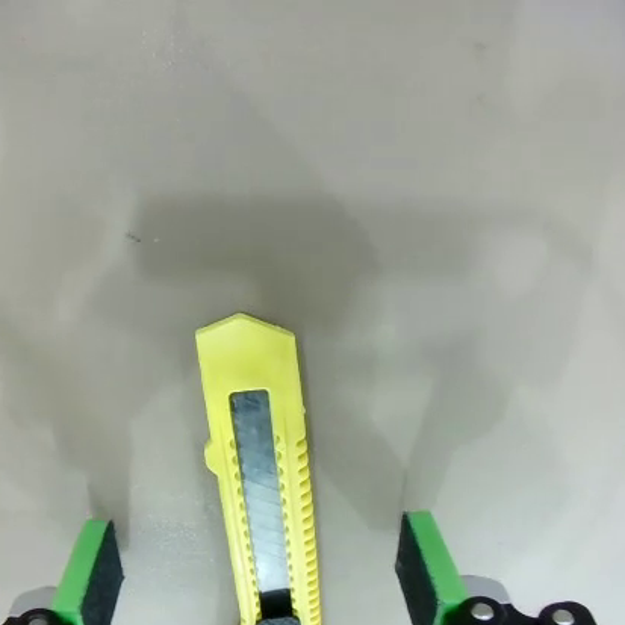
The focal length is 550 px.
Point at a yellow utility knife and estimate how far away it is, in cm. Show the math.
Position in the image: (258, 460)
Opposite edges: (223, 512), (312, 507)
Size in the image = √((312 − 223)² + (512 − 507)²) = 89 px
True size ≈ 2.3 cm
Distance = focal length × true size / size in the image = 550 × 2.3 / 89 = 14.2 cm
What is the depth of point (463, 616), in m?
0.093
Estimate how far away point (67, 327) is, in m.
0.128
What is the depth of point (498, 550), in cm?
16.1
